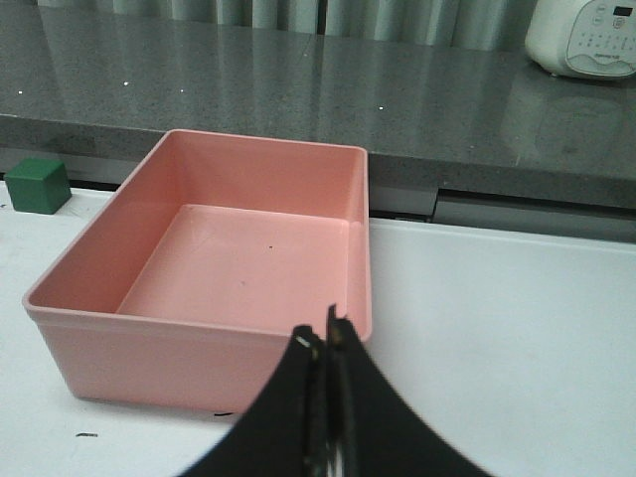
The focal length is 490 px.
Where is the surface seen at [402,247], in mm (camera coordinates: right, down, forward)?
(107, 25, 592)

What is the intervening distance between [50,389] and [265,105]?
1.505 feet

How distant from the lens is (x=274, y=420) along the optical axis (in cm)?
7.5

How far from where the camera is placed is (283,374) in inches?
3.51

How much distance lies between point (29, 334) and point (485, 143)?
56.2cm

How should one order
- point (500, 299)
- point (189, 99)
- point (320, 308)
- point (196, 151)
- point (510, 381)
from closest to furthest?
point (510, 381)
point (320, 308)
point (500, 299)
point (196, 151)
point (189, 99)

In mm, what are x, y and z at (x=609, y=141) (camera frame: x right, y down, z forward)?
(408, -118, 684)

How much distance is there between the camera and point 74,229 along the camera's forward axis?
1.896 ft

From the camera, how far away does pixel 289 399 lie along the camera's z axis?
3.18 inches

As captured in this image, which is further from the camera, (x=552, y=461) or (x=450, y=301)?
(x=450, y=301)

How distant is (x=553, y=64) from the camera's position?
3.036 ft

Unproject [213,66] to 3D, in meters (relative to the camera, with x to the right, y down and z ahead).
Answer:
(-0.176, -0.278, 0.849)

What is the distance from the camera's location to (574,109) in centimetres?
79.0

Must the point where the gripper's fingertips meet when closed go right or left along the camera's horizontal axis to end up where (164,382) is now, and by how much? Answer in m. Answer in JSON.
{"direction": "left", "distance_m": 0.115}

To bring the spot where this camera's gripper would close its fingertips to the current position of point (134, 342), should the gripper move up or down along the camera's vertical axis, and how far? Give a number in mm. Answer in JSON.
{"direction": "down", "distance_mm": 48}

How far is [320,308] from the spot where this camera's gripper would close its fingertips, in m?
0.377

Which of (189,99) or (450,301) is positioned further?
(189,99)

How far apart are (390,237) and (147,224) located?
0.286 m

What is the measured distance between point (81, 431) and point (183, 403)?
0.074 metres

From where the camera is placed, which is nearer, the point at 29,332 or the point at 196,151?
the point at 29,332

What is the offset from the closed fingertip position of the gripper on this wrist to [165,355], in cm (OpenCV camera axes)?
(-10.8, 5.9, 23.0)

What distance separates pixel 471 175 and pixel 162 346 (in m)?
0.421

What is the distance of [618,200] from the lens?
1.963ft

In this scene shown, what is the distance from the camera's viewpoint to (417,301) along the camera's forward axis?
0.514 m

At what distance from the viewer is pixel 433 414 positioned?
0.400 m

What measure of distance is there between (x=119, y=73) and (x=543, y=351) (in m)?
0.703

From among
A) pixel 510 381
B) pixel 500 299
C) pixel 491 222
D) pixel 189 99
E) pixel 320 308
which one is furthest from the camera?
pixel 189 99
